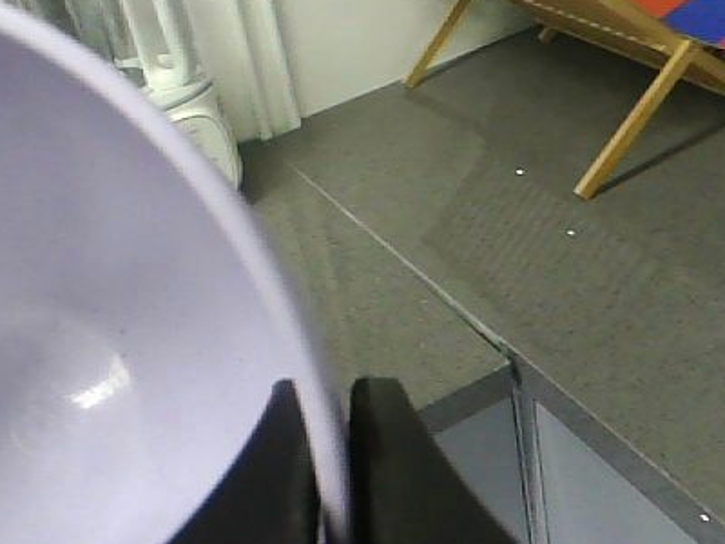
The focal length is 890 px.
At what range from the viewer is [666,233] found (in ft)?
3.047

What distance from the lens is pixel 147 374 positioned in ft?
0.504

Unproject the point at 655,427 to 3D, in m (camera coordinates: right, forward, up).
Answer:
(0.227, 0.719, -0.120)

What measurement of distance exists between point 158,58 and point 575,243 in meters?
0.516

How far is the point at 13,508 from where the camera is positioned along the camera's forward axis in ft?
0.533

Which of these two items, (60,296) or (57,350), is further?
(57,350)

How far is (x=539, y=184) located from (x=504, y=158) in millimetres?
81

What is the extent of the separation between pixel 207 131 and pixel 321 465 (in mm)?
985

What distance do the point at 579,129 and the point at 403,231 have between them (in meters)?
0.292

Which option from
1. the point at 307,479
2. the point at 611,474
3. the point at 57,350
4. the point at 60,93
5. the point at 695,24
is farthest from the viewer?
the point at 695,24

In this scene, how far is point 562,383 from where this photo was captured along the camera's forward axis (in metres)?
0.776

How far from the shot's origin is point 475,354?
0.829 metres

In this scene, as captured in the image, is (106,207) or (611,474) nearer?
(106,207)

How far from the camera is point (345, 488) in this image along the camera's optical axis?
9.9 centimetres

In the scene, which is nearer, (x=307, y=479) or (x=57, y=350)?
(x=307, y=479)

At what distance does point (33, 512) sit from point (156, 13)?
91.3cm

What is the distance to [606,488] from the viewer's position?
0.778 meters

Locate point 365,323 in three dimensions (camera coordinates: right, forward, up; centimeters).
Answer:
(0.2, 89.7, -5.1)

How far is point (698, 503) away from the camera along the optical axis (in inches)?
25.87

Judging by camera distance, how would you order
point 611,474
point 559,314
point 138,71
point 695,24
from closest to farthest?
point 611,474 < point 559,314 < point 695,24 < point 138,71

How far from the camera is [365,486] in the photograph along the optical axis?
0.094m

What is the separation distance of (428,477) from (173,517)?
0.069m

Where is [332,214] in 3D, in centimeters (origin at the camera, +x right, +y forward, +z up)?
(-3.7, 108.7, 6.9)
